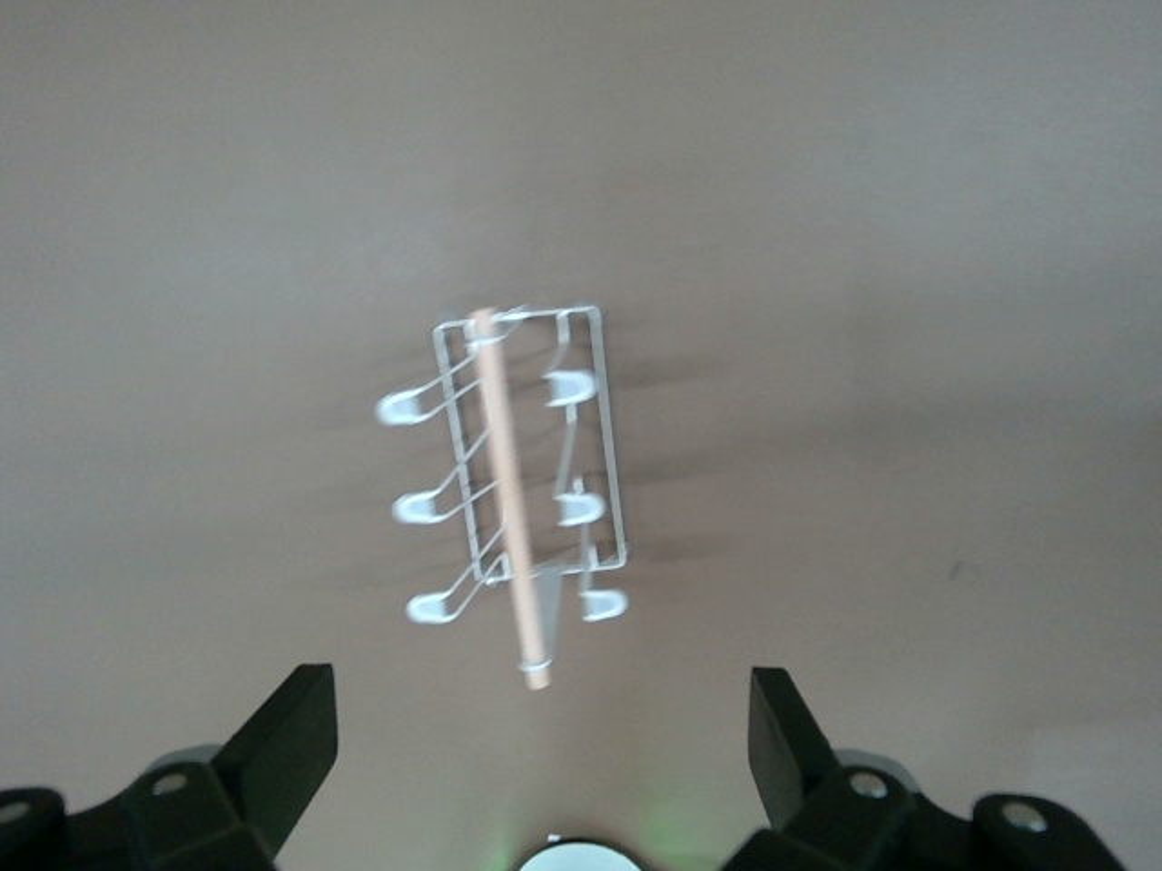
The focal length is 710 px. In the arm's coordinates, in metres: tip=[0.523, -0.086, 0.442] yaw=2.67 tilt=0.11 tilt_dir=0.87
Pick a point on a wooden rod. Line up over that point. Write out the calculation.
Wooden rod: pixel (491, 358)
Spot straight below the gripper: (588, 413)
Error right in the picture ≈ -0.051 m
Error up in the picture ≈ 0.061 m
Picture right, in the arm's axes = (cos(yaw), sin(yaw)) = (cos(2.67), sin(2.67)) = (-0.891, 0.454)
Picture up, in the arm's axes = (-sin(yaw), cos(yaw)) = (-0.454, -0.891)
Move = error right * picture right + error up * picture up = -0.051 * (-0.891, 0.454) + 0.061 * (-0.454, -0.891) = (0.018, -0.078) m
New position = tip + move = (0.523, -0.086) + (0.018, -0.078) = (0.541, -0.164) m
Distance to move = sqrt(0.018^2 + (-0.078)^2) = 0.080 m
Already lined up (within 0.02 m)? 0.080 >= 0.02, so no
